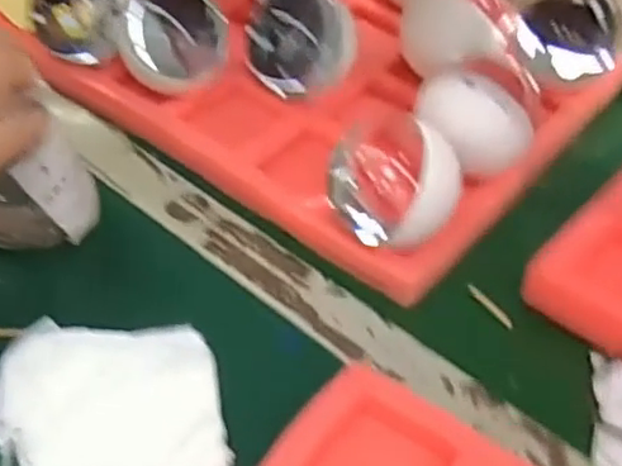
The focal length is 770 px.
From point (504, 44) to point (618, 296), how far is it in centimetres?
21.0

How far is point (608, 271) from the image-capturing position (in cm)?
47.6

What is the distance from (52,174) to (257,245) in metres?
0.131

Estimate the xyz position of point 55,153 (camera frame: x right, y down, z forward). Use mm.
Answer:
(-147, -46, 429)

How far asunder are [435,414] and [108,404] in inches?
6.35

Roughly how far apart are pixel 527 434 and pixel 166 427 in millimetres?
186

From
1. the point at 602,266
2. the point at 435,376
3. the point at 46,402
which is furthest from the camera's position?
the point at 602,266

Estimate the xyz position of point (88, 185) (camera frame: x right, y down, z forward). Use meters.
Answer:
(-0.138, -0.029, 0.463)

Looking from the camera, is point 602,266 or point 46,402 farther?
point 602,266

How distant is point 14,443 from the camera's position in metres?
0.356

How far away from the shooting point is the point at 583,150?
0.671 meters

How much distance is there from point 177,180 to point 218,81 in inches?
3.42

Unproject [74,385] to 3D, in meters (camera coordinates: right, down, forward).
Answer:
(-0.120, 0.077, 0.373)

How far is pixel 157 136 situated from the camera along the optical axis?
1.761ft

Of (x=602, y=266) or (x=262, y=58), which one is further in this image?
(x=262, y=58)

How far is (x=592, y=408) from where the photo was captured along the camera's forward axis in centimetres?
42.9

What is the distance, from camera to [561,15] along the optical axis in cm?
60.4

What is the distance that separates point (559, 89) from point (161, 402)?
382mm

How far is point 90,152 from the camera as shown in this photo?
0.513 metres

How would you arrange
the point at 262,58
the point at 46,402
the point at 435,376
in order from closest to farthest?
the point at 46,402
the point at 435,376
the point at 262,58

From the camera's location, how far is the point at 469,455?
36.8 centimetres

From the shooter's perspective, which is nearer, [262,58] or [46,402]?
[46,402]

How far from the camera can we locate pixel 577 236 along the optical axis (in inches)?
19.43
